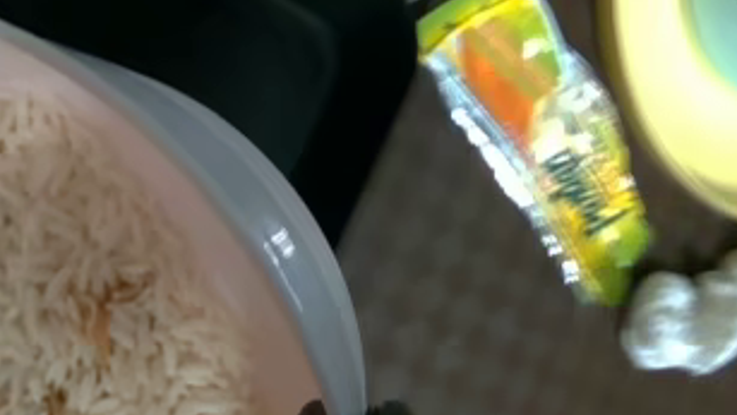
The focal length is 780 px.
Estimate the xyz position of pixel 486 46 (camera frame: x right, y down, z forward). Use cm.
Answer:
(4.2, -5.8, 28.0)

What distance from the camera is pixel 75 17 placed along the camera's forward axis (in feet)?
0.76

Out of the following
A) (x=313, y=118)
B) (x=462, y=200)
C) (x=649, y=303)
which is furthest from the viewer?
(x=649, y=303)

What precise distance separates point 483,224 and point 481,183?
16 millimetres

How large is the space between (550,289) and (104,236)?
0.22m

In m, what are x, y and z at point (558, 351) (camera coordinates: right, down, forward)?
(0.076, 0.057, 0.317)

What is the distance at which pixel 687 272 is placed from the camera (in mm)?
345

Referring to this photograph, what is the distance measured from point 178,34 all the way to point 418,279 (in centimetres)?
12.1

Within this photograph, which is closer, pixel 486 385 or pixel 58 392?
pixel 58 392

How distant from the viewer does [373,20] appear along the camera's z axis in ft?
0.82

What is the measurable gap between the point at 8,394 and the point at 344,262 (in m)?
0.15

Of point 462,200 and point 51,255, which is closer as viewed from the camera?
point 51,255

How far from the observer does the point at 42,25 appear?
22.9 cm

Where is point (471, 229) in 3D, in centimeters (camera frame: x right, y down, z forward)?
(3.9, 0.8, 29.7)

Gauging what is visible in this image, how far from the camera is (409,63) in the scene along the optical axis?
0.24 metres

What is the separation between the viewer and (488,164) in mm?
298

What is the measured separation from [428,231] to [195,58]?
0.10 meters

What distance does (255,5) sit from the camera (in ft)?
0.84

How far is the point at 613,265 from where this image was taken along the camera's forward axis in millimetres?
323

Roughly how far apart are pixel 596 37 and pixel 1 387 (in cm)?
26.2

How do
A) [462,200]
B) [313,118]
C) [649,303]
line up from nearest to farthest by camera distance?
[313,118], [462,200], [649,303]

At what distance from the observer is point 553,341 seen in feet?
1.04
